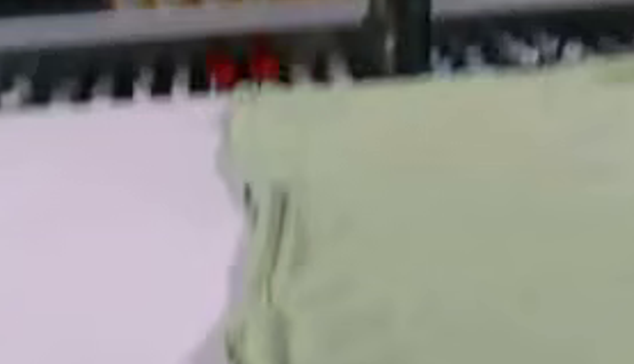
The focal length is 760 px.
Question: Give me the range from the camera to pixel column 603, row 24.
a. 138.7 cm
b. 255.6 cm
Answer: a

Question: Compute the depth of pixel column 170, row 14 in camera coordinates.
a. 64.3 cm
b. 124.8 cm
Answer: b

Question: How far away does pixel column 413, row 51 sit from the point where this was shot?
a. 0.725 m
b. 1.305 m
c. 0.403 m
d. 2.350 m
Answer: b

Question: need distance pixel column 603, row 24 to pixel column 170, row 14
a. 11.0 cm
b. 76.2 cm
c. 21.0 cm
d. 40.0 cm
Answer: b

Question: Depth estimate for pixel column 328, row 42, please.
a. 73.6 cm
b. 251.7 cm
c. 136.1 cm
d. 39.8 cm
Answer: c

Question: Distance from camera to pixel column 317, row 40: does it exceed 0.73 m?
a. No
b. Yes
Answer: b

